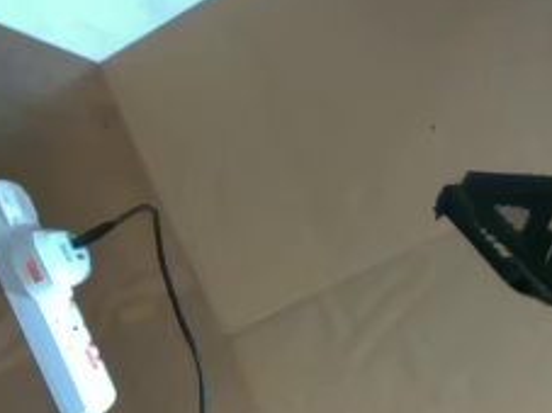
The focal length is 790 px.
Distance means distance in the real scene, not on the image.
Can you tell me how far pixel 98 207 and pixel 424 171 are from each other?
0.39m

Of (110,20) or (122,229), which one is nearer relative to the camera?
(122,229)

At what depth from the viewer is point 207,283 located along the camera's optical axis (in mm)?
1056

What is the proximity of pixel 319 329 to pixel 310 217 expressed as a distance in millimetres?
144

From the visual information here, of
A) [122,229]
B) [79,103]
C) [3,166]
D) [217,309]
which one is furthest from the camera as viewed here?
[217,309]

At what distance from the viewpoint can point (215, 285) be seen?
3.456ft

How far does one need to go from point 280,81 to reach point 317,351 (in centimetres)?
35.0

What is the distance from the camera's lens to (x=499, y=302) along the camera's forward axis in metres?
0.95

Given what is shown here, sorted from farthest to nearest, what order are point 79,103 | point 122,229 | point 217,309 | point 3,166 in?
point 217,309, point 79,103, point 122,229, point 3,166

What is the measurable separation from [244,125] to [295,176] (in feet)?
0.31

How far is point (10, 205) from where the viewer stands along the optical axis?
25.22 inches

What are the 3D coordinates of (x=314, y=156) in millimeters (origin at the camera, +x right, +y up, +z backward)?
(50, 63, -1009)

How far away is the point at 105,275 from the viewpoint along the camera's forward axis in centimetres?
81.7

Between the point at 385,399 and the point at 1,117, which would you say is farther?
the point at 385,399

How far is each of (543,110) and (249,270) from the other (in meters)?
0.42

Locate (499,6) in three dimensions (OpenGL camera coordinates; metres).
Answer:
(0.266, 0.239, -0.939)

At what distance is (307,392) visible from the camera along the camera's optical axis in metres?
1.02

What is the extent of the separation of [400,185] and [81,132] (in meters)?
0.39

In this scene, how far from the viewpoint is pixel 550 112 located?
0.93 meters

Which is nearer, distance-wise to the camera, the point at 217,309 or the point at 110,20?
the point at 110,20

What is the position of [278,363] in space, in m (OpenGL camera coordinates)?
(0.003, -0.205, -1.033)

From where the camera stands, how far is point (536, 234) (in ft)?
1.38

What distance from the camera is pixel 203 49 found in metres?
1.05
